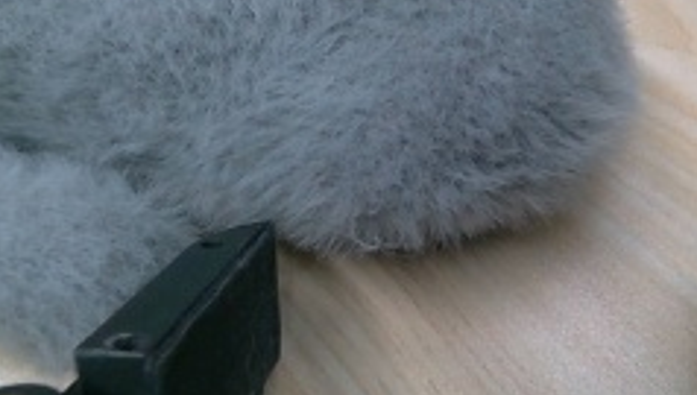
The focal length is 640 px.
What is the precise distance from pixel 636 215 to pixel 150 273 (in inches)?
3.18

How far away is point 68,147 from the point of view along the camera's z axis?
0.332 ft

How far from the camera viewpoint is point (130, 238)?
3.69 inches

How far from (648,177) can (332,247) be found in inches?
2.36

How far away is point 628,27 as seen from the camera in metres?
0.13

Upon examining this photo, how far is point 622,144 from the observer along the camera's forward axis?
0.12 meters

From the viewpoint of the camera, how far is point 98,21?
10.6cm

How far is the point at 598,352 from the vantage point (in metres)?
0.10

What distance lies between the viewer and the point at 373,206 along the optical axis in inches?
3.98

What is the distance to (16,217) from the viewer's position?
0.10 meters

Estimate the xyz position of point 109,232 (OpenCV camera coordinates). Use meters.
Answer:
(-0.032, 0.005, 0.094)

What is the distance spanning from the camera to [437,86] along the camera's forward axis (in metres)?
0.10

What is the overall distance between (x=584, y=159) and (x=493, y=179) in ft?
0.05

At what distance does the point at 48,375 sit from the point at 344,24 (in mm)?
65

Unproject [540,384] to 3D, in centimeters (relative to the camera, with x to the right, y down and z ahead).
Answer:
(3.0, 3.0, 9.6)

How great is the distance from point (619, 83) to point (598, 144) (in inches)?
0.41

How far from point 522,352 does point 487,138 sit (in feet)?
0.12

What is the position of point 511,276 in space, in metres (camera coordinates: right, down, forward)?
(0.028, 0.014, 0.106)
